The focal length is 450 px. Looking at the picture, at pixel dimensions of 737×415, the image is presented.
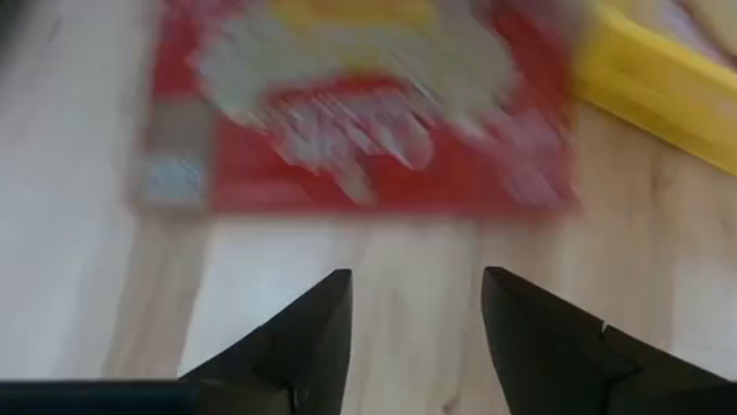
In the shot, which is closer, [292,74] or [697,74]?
[697,74]

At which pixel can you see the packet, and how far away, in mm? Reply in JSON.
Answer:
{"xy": [366, 92], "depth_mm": 169}

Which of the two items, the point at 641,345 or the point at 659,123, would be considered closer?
the point at 641,345

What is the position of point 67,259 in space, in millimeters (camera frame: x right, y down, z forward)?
(-112, 19, 171)

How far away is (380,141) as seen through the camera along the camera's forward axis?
0.166 m

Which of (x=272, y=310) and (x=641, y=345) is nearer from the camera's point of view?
(x=641, y=345)

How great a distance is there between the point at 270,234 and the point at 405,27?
9.5cm

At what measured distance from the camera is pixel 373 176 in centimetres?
16.7

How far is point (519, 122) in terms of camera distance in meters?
0.166

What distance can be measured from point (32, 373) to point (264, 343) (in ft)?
0.477

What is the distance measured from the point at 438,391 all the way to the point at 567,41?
145mm

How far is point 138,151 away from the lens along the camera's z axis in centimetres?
17.8

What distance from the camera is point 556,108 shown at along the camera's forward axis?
16.8 centimetres

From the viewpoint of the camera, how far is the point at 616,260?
169mm

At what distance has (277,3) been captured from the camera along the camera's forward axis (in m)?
0.177

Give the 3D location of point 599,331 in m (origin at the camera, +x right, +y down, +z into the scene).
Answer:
(0.037, 0.020, 0.070)

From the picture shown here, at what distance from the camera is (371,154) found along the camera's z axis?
166 mm
